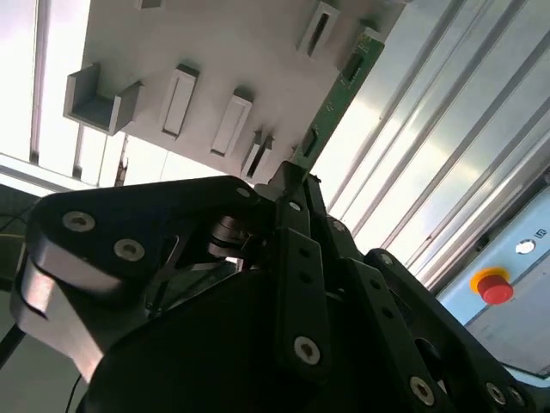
[request] How far into the scene is the spot at pixel <445, 181>, counting from the camera?
[reply] Roughly 0.325 metres from the viewpoint.
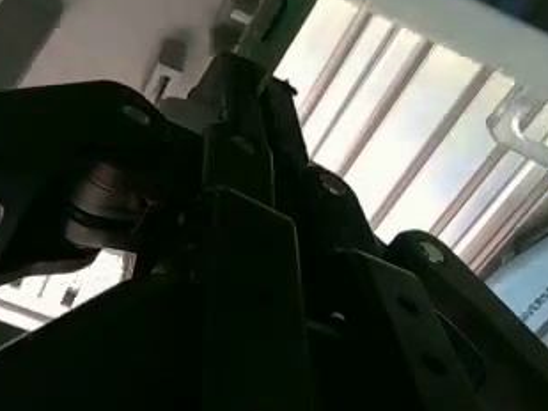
[request] How far into the scene is the spot at pixel <465, 379>, counting from the camera?
[reply] Roughly 0.090 metres from the viewpoint.
